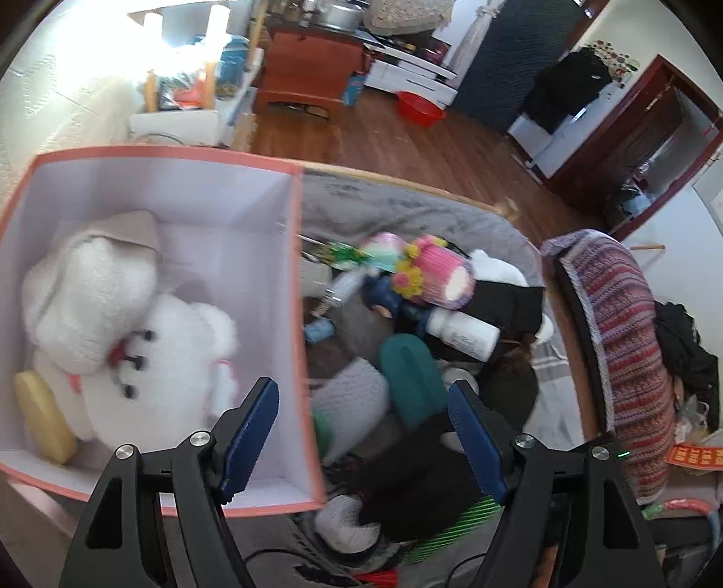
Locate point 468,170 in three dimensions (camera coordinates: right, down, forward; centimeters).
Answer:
(67.3, -78.2, 158.8)

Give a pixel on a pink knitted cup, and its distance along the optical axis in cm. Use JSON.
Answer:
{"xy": [443, 276], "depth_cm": 30.4}

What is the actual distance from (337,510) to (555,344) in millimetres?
509

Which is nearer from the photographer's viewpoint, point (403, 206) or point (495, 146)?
point (403, 206)

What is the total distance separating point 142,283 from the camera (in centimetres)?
17.5

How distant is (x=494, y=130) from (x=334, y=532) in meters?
3.310

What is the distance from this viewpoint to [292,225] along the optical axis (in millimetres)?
242

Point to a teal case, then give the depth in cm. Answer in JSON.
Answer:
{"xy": [408, 378], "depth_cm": 31.5}

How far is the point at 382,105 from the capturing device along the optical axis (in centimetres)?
166.5

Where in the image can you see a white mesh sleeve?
[355, 392]

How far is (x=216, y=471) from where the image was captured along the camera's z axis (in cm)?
5.9

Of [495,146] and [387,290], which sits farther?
[495,146]

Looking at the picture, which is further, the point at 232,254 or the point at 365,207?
the point at 365,207

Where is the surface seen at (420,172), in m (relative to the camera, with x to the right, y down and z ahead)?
(0.302, -0.620, 1.342)

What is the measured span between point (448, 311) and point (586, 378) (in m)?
1.361

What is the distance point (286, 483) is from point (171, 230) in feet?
1.028

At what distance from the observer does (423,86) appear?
172.0 centimetres

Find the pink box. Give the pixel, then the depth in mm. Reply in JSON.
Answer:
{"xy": [295, 281], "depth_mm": 221}

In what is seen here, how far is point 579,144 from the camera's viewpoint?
174.3cm

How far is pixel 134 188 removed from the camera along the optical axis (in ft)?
0.733

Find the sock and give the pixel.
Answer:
[420, 479]

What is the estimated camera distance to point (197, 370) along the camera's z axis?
0.188 meters

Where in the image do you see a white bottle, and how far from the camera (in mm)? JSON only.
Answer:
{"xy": [466, 334], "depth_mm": 307}
